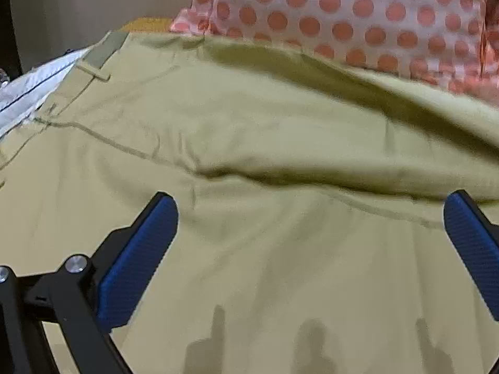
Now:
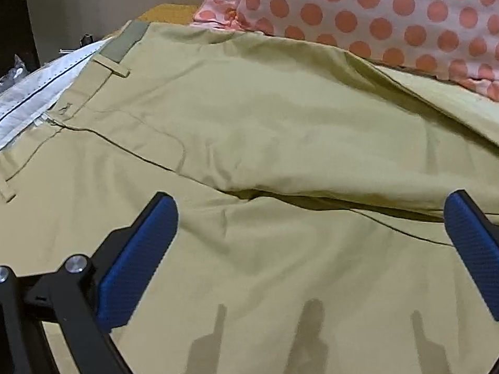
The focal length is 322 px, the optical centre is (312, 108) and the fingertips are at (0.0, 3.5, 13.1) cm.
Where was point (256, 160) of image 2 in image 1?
[223, 144]
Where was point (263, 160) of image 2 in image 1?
[229, 144]
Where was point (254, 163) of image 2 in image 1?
[221, 147]
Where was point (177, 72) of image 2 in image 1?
[153, 75]
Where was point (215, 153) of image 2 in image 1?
[187, 141]
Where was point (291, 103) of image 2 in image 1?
[258, 98]
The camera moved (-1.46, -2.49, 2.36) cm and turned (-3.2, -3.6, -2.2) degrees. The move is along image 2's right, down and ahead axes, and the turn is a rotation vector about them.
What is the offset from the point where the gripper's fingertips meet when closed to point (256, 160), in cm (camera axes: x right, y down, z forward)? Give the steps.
Same point in image 1: (223, 144)
Lens distortion: small
Without the rotation = (223, 144) rotated by (3.2, 3.6, 2.2) degrees = (244, 122)
Shift in y = 122 - 160 = -38 px
Pixels from centre = 122 - 108 = 14 px
Depth = (focal length * move down - pixels from centre * move ahead) / shift = (322 * (-2.49) - 14 * 2.36) / (-38) = (-801.78 - 33.04) / (-38) = -834.82 / (-38) = 22.0 cm
Right of the camera = (x - centre x) * depth / focal length = (256 - 312) * 22.0 / 322 = -3.8 cm
Down from the camera = (y - centre y) * depth / focal length = (160 - 108) * 22.0 / 322 = 3.6 cm
From the fingertips = (right, down, depth) - fingertips = (-3.8, 3.6, 22.0) - (0.0, 3.5, 13.1) = (-3.8, 0.1, 8.9) cm
If I closed now, would that point be between the fingertips? no
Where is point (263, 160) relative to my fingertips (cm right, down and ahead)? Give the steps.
Same point in image 1: (229, 144)
Lens distortion: small
Without the rotation = (229, 144) rotated by (3.2, 3.6, 2.2) degrees = (250, 123)
Shift in y = 123 - 160 = -37 px
Pixels from centre = 123 - 108 = 15 px
Depth = (focal length * move down - pixels from centre * move ahead) / shift = (322 * (-2.49) - 15 * 2.36) / (-37) = (-801.78 - 35.4) / (-37) = -837.18 / (-37) = 22.6 cm
Right of the camera = (x - centre x) * depth / focal length = (263 - 312) * 22.6 / 322 = -3.4 cm
Down from the camera = (y - centre y) * depth / focal length = (160 - 108) * 22.6 / 322 = 3.6 cm
From the fingertips = (right, down, depth) - fingertips = (-3.4, 3.6, 22.6) - (0.0, 3.5, 13.1) = (-3.4, 0.1, 9.5) cm
If I closed now, would that point be between the fingertips? no
